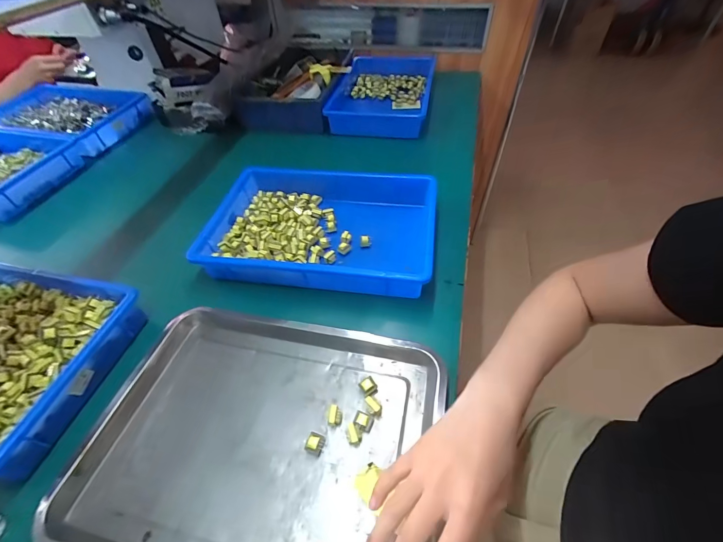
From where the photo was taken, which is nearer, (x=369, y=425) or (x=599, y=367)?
(x=369, y=425)

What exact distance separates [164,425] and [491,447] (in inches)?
14.29

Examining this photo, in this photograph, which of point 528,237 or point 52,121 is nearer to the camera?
point 52,121

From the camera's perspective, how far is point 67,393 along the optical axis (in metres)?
0.393

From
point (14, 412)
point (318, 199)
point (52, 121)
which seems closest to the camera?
point (14, 412)

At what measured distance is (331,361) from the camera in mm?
437

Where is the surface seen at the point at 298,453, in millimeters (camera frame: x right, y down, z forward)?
(-71, 206, 373)

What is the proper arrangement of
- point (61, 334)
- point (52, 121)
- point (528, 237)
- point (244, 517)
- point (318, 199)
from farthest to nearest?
point (528, 237), point (52, 121), point (318, 199), point (61, 334), point (244, 517)

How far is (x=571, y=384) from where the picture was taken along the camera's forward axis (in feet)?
1.627

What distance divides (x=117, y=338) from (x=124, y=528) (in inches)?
8.76

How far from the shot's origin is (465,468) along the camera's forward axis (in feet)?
0.845

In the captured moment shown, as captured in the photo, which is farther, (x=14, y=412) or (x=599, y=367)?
(x=599, y=367)

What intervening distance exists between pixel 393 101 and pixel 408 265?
0.571m

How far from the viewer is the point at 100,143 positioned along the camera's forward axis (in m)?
0.814

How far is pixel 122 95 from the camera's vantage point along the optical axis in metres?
0.914

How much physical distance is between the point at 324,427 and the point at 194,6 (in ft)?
4.026

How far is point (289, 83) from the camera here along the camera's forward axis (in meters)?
0.844

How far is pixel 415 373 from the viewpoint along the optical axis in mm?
418

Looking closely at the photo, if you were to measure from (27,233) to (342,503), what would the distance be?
3.104 ft

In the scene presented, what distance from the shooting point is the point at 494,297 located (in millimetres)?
1719

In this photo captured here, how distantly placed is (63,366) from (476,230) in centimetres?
146.4

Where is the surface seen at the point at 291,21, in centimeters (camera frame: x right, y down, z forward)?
(-21.8, -78.1, 103.4)

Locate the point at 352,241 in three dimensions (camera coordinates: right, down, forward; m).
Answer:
(-0.015, -0.051, 0.571)
